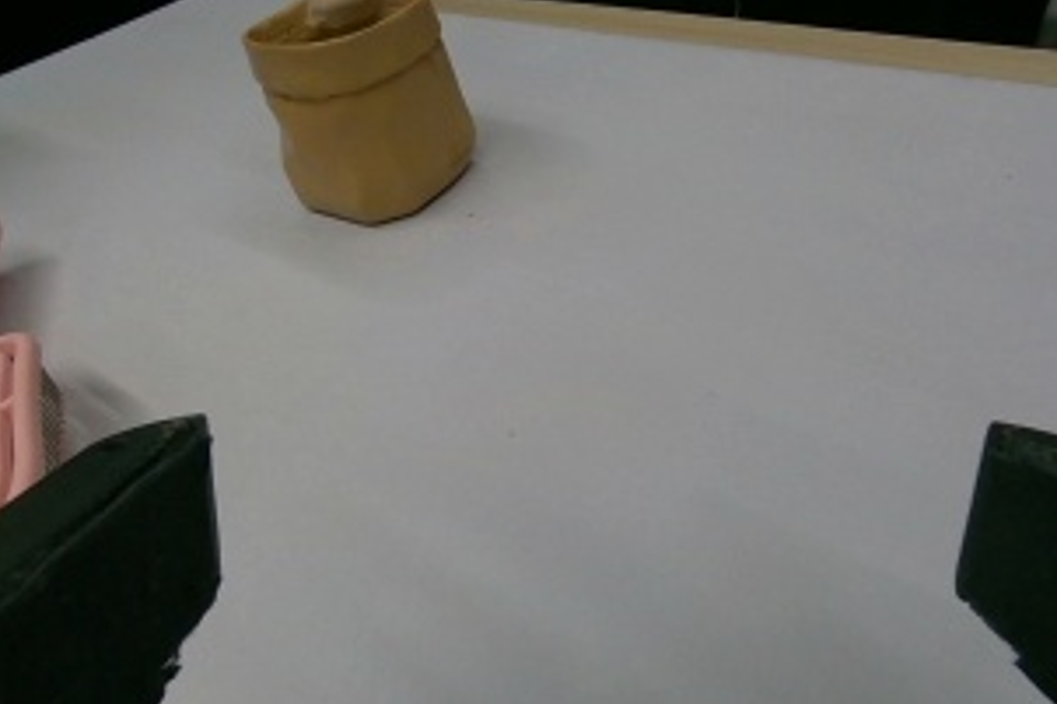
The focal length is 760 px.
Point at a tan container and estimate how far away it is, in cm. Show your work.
Location: (365, 96)
Edges: (342, 35), (402, 214)
Size in the image = sqrt((402 - 342)^2 + (214 - 35)^2) = 189 px
Actual size ≈ 7.3 cm
Distance from the camera = focal length * actual size / size in the image = 760 * 7.3 / 189 = 29.4 cm
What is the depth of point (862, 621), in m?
0.169
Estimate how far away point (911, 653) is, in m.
0.162
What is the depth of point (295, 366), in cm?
26.4
